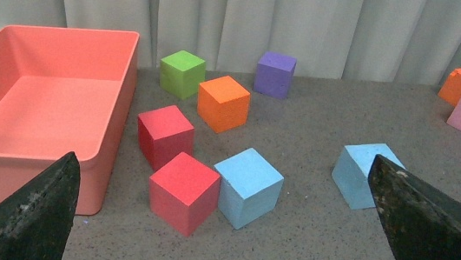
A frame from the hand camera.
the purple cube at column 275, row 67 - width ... 6.4cm
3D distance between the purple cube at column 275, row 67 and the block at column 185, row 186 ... 33.3cm
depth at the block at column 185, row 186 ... 38.9cm
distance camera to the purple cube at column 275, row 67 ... 63.3cm
